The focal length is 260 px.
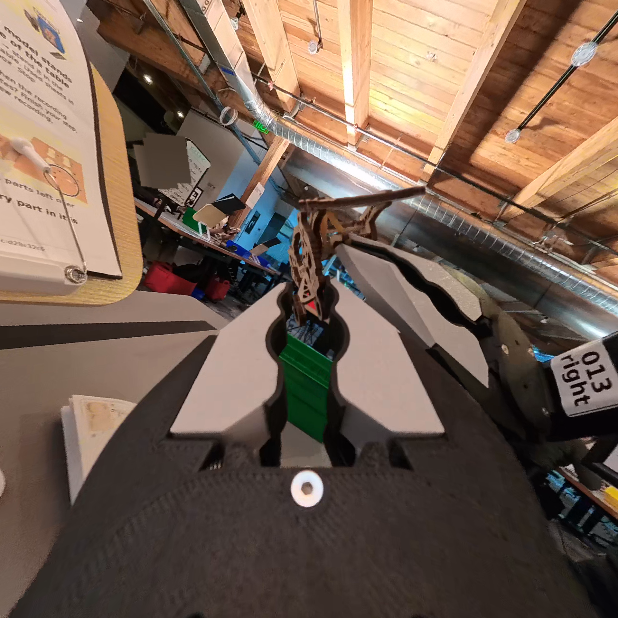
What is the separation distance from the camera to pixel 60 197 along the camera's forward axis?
184mm

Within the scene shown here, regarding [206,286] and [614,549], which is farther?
[206,286]

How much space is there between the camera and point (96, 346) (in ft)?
1.283

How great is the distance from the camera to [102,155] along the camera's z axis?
0.227 meters

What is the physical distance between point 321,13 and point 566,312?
4983 millimetres

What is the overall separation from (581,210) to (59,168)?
473.0 centimetres

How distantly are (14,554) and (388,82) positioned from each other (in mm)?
4304

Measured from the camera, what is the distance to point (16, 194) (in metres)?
0.159

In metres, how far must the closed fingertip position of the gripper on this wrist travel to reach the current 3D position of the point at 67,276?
0.152

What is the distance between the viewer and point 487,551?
4.2 centimetres

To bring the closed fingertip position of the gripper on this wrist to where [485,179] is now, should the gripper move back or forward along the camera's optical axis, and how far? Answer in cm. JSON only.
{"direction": "forward", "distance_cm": 350.0}

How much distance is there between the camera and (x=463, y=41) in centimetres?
232.5

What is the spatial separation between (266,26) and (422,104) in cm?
206.5

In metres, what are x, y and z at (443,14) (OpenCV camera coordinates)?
(1.156, -2.532, 2.230)

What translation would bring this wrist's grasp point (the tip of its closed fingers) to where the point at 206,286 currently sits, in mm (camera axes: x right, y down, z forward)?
(-1395, -288, 3364)

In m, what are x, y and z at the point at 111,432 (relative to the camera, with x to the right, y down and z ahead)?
(-0.198, 0.124, 0.259)

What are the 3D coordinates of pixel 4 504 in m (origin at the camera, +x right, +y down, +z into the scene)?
(-0.220, 0.141, 0.187)

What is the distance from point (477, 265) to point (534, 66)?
2.406 meters

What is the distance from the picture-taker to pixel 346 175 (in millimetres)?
4510

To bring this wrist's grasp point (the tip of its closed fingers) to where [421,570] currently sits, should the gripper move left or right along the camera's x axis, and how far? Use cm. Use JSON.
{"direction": "right", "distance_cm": 1.7}

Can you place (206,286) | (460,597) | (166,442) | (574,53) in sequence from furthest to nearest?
(206,286), (574,53), (166,442), (460,597)

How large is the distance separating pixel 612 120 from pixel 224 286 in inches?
166.50

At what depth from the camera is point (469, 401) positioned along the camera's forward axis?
70mm

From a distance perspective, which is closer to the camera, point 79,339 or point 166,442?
point 166,442

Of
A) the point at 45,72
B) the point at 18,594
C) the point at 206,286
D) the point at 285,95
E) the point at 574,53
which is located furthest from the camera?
the point at 285,95

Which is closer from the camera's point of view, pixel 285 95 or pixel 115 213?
pixel 115 213

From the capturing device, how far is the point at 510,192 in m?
3.609
